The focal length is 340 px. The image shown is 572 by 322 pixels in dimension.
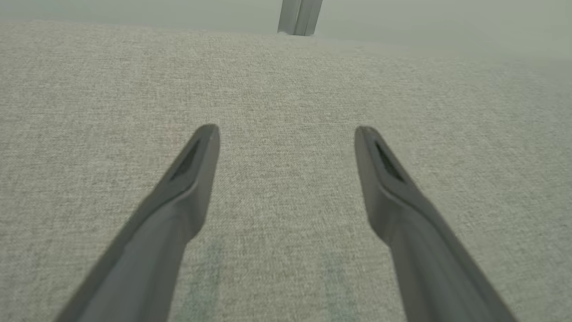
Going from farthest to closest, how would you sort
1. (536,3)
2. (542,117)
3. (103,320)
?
(536,3), (542,117), (103,320)

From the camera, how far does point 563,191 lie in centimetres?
20.7

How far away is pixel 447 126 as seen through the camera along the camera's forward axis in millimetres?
233

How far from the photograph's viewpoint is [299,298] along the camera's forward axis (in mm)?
133

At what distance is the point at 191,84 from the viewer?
21.6 cm

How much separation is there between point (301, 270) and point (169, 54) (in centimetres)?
18.6

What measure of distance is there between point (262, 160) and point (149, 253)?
0.363 feet

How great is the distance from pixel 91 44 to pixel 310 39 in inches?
7.69

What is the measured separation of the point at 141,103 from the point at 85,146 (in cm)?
4.3

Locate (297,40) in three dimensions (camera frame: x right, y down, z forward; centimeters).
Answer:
(1.2, -11.8, 32.2)

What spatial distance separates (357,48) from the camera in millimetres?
330

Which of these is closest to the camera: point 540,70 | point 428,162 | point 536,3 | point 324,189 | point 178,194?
point 178,194

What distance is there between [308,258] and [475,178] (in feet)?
0.384

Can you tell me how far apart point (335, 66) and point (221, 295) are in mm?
208

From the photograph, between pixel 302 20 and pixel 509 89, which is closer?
pixel 509 89

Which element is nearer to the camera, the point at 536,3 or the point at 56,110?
the point at 56,110

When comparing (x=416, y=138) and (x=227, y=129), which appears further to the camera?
(x=416, y=138)

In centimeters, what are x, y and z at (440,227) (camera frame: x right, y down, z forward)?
(3.2, 1.3, 7.3)

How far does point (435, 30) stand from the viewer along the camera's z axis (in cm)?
69.7

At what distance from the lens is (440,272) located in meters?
0.066

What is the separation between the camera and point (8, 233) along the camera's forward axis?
127mm

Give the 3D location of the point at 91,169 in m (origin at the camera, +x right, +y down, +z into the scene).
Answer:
(-0.089, 0.004, 0.154)

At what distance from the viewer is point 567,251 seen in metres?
0.175
